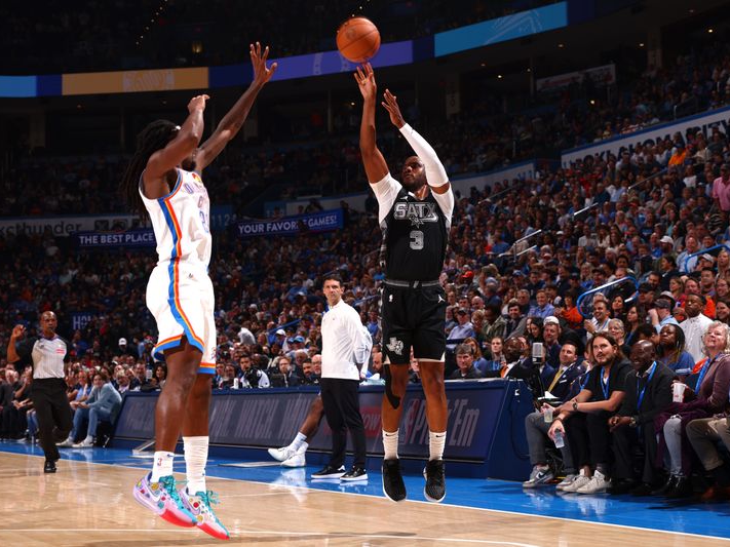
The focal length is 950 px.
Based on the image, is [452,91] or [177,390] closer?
[177,390]

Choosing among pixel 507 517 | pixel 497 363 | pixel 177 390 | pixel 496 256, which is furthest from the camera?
pixel 496 256

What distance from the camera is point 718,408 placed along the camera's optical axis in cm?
812

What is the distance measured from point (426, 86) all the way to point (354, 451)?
97.7 ft

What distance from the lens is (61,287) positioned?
33.7 meters

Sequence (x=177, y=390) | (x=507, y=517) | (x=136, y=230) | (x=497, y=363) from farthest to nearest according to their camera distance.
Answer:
(x=136, y=230) → (x=497, y=363) → (x=507, y=517) → (x=177, y=390)

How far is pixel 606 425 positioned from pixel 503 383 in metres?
1.46

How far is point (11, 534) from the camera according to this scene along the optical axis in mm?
5957

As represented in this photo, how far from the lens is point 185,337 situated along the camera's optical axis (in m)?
5.49

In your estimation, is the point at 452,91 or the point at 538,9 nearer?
the point at 538,9

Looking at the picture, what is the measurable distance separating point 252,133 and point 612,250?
2777cm

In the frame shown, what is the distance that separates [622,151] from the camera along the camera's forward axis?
69.8 ft

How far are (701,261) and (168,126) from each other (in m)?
8.34

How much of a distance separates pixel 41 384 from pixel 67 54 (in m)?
32.0

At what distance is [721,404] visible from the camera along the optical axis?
319 inches

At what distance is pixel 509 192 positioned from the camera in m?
25.3

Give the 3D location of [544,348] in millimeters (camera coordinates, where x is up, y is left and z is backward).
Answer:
(-882, -2113, -11246)

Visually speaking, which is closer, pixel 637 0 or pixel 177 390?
pixel 177 390

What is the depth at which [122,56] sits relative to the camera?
40064mm

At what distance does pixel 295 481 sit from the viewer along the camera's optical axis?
33.4 feet

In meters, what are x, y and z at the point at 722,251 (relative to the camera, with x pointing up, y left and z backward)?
(0.27, -4.44, -11.91)

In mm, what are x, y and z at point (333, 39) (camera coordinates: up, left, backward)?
(9229, 1256, -37615)

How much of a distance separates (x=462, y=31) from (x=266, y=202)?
938 cm
